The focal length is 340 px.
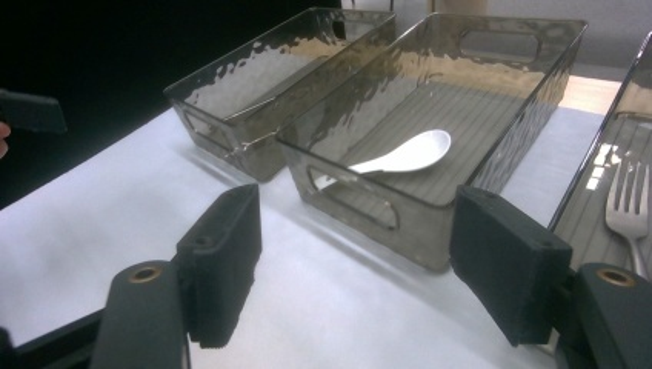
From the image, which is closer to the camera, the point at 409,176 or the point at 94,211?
the point at 409,176

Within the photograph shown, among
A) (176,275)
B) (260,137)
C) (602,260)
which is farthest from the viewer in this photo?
(260,137)

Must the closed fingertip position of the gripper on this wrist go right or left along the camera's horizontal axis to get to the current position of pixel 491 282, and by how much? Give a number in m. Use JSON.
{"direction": "right", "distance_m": 0.031}

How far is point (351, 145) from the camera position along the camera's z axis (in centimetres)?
35.7

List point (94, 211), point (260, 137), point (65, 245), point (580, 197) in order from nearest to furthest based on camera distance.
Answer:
1. point (580, 197)
2. point (260, 137)
3. point (65, 245)
4. point (94, 211)

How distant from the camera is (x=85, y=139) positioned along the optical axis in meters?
0.509

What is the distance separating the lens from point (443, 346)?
207 millimetres

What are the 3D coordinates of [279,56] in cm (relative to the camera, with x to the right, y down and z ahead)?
(-6.7, -18.7, 48.5)

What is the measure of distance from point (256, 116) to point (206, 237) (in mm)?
253

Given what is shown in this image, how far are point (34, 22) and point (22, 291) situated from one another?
33.6 cm

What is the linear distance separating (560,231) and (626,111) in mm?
161

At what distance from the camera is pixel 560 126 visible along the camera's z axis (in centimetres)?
31.8

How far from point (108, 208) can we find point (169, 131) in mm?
141

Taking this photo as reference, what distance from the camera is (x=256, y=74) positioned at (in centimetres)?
46.7

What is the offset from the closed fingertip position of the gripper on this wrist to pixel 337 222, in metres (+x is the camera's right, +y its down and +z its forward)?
(0.002, 0.026, 0.182)

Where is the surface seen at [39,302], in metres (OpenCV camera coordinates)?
(-0.260, 0.107, 0.302)

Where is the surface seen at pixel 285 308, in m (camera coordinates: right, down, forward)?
(-0.030, 0.092, 0.248)

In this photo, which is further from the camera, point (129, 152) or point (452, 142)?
point (129, 152)

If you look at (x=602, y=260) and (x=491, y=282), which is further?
(x=602, y=260)

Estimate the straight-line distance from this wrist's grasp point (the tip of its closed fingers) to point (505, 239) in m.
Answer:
0.050

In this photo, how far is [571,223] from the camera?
24.7 centimetres

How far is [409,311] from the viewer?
22.7 cm

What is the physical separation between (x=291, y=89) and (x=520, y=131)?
0.204m

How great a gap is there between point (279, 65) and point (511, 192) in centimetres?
35.9

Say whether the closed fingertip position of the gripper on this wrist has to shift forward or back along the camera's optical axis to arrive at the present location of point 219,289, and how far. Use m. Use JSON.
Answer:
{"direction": "back", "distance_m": 0.046}

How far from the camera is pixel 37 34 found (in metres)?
0.429

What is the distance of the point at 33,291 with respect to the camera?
312 mm
